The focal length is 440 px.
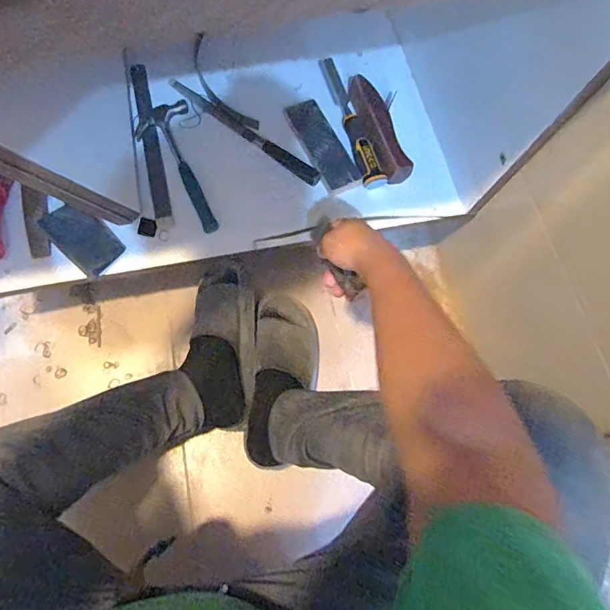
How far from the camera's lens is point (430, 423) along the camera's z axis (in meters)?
0.332

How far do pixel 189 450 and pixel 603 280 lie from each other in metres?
0.646

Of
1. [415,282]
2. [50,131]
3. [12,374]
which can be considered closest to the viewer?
[415,282]

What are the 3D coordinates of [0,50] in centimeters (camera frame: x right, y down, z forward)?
(-41.0, -34.1, 53.5)

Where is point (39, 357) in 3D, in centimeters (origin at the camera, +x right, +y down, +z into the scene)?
(-48.4, 9.5, 77.8)

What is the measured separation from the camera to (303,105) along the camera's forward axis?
2.487 feet

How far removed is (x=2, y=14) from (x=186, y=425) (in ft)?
2.013

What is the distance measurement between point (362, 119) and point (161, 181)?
356 mm

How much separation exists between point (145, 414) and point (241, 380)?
0.157 m

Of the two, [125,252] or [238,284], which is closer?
[125,252]

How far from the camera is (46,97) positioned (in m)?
0.629

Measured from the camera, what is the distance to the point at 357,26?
0.827 meters

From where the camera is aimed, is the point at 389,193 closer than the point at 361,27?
Yes

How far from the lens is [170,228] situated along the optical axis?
684mm

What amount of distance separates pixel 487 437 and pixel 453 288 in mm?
592

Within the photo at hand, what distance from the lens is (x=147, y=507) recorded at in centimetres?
72.2

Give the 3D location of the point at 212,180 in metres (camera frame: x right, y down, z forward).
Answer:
(-0.154, -0.205, 0.705)

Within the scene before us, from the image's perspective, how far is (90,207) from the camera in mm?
652

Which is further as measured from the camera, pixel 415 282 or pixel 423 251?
pixel 423 251

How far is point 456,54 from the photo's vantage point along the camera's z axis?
2.353 feet

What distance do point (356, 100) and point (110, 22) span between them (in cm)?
42.6

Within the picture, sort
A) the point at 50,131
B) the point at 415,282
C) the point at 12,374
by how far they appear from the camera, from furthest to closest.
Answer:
the point at 12,374 > the point at 50,131 > the point at 415,282

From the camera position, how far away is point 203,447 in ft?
2.520
